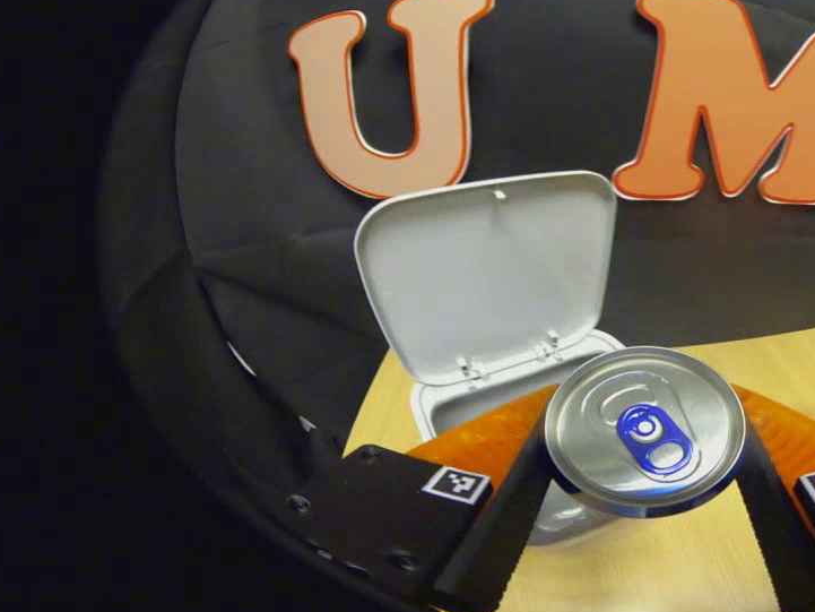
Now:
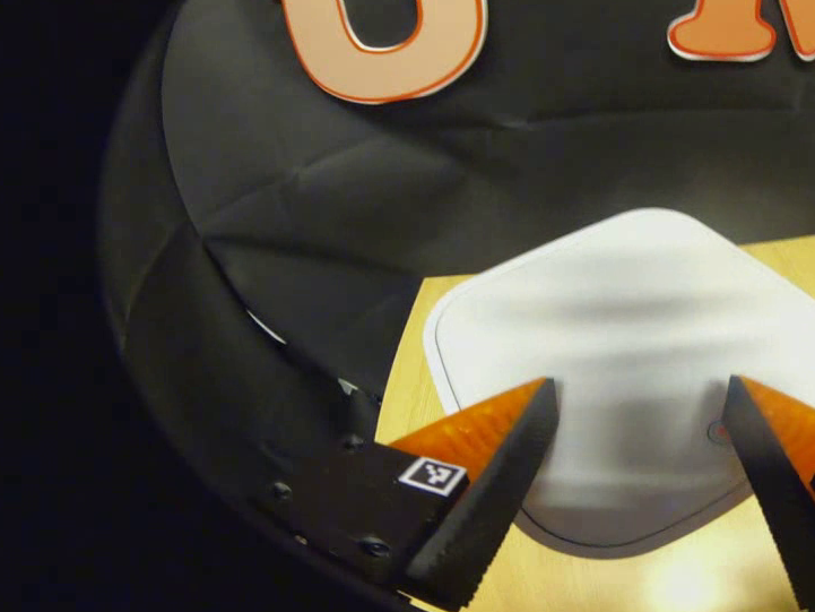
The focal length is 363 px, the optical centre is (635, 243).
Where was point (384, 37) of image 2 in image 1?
[385, 143]
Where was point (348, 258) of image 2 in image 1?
[327, 316]
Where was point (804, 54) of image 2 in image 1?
[728, 193]
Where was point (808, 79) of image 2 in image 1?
[733, 211]
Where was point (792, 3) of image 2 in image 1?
[721, 146]
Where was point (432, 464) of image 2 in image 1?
on the gripper
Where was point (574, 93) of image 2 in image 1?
hidden
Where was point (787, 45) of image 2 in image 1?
[713, 186]
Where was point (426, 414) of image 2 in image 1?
hidden
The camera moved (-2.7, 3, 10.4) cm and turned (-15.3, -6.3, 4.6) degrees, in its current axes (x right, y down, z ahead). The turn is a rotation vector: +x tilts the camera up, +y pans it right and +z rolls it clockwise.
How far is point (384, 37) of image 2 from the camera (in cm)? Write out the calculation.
In image 1: (385, 143)
Lens distortion: too large to triangulate
Depth ≈ 25.6 cm
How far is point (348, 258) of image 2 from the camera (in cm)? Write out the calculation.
In image 1: (327, 316)
Lens distortion: too large to triangulate
Depth ≈ 49.5 cm
